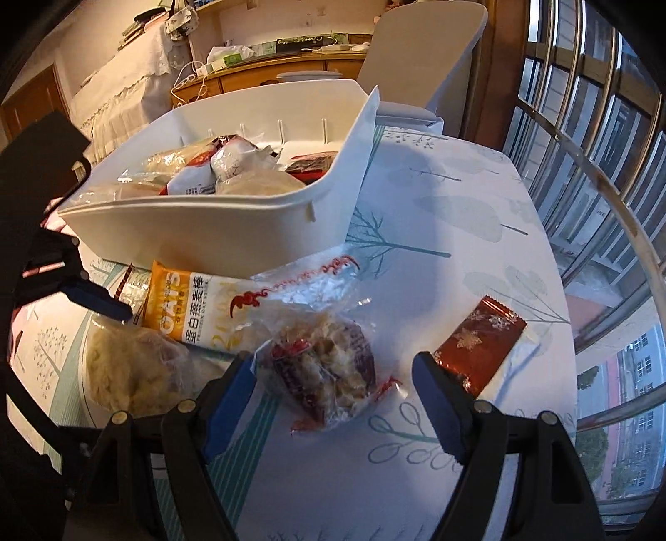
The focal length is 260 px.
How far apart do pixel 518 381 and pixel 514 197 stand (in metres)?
0.208

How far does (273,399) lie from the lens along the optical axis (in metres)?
0.127

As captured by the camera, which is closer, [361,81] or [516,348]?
[516,348]

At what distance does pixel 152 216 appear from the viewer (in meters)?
0.106

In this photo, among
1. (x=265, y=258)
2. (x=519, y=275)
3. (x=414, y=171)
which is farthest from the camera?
(x=414, y=171)

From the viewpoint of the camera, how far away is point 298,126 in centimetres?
27.3

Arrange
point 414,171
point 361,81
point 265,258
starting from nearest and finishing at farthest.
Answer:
point 265,258
point 414,171
point 361,81

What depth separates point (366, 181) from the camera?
0.767 feet

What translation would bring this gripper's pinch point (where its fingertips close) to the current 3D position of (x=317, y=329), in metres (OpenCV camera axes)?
(-0.009, -0.016, -0.011)

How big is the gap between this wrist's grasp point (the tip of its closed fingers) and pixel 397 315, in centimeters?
4.8

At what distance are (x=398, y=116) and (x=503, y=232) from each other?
27.9cm

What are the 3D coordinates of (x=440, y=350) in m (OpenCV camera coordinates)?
(0.059, 0.035, 0.129)

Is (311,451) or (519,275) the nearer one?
(311,451)

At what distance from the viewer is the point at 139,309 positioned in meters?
0.147

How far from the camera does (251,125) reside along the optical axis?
0.281m

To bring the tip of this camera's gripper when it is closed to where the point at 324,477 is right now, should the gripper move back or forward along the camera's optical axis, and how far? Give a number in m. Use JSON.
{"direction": "back", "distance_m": 0.027}

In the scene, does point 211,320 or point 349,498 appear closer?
point 349,498

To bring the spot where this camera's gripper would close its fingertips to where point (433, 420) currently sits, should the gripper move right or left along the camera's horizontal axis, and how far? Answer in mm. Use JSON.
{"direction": "right", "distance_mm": 37}

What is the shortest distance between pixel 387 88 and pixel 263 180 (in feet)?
2.140

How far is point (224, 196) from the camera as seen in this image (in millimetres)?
89

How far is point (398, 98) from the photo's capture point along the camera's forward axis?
0.506 m

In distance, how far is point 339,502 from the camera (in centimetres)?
9.4

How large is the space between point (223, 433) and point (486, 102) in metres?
0.788

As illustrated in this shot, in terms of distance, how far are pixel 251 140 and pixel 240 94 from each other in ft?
0.234

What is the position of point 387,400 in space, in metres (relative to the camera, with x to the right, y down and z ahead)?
(0.029, 0.061, 0.125)

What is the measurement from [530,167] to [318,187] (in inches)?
32.67

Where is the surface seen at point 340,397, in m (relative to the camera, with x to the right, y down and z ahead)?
(0.003, 0.051, 0.110)
